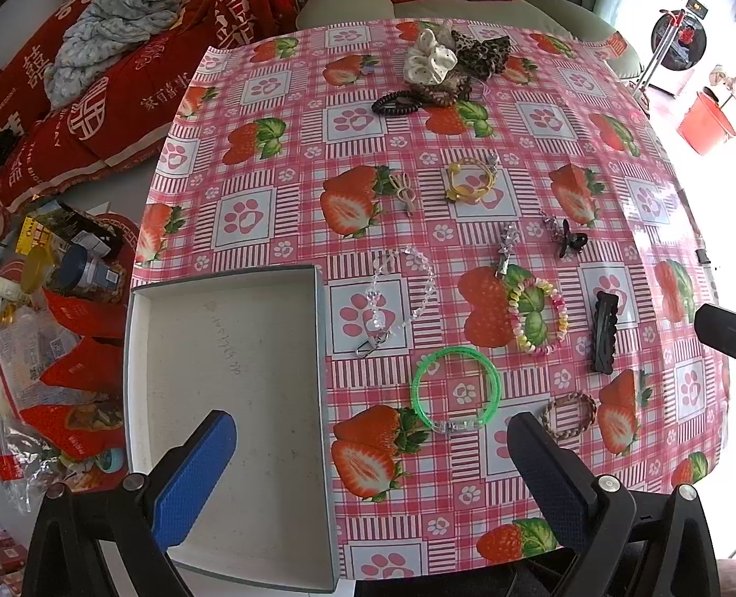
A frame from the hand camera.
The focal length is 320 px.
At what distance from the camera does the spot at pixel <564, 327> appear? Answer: 26.3 cm
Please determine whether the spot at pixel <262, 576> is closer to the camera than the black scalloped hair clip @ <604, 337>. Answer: yep
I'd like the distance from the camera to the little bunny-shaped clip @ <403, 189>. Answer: 31.5 cm
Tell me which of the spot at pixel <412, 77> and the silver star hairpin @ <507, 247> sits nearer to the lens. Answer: the silver star hairpin @ <507, 247>
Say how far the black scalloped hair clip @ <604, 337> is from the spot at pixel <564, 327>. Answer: 5.0 cm
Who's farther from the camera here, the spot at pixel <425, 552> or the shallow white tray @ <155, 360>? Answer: the shallow white tray @ <155, 360>
